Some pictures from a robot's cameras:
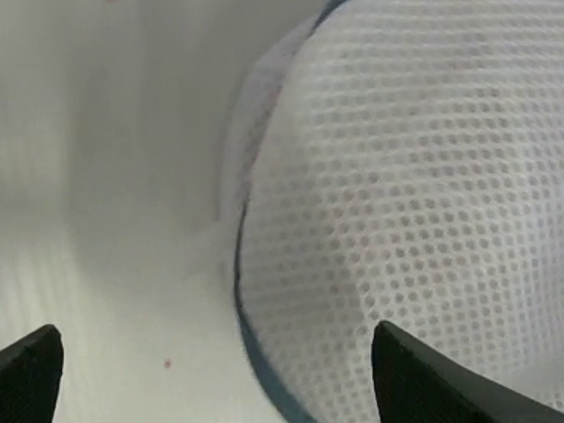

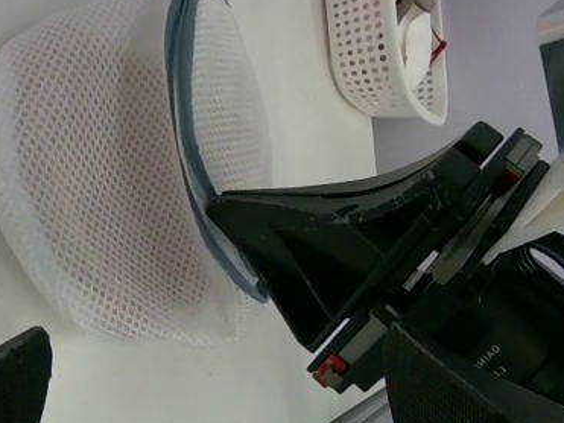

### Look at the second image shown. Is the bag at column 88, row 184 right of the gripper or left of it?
left

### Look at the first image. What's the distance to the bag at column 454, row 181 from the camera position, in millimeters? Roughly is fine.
about 163 mm

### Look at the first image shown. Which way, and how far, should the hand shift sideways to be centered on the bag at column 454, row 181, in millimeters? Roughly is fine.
right 66 mm

